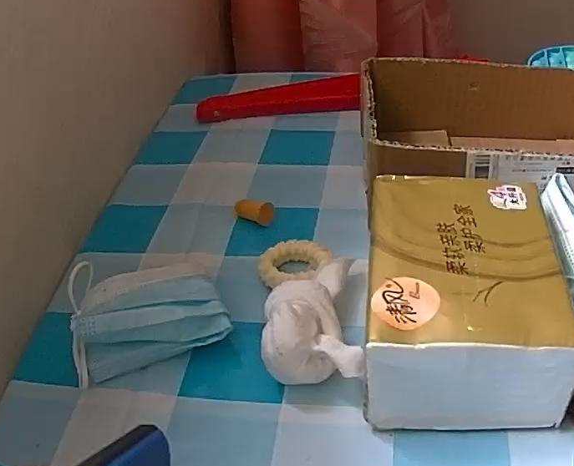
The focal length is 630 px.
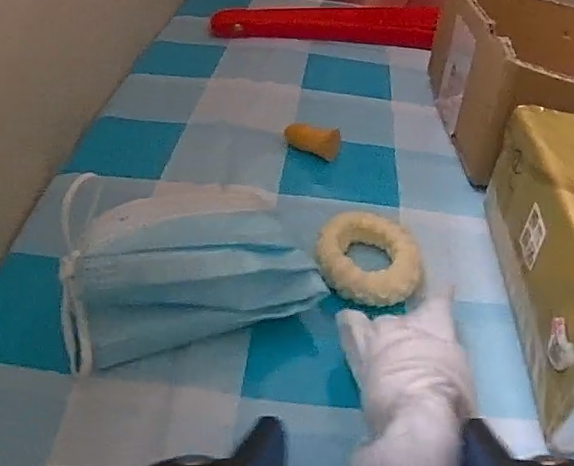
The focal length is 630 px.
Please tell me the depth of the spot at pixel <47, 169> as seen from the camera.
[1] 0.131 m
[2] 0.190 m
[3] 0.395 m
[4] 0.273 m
[4]

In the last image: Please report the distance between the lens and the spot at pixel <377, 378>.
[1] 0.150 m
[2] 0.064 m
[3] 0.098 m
[1]

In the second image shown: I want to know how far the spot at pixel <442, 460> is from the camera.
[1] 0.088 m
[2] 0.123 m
[2]

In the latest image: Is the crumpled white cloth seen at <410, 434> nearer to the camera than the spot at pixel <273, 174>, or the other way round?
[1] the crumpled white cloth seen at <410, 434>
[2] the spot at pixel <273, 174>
[1]

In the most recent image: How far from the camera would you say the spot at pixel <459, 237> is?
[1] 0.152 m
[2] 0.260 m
[2]

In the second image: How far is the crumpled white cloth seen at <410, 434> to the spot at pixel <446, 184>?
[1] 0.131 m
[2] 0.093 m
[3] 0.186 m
[3]

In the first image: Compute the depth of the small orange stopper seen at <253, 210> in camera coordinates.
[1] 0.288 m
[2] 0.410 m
[2]

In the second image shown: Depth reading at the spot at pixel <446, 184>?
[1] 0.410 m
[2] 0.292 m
[2]

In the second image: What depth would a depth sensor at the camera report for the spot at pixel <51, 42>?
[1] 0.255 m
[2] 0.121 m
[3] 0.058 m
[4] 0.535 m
[1]

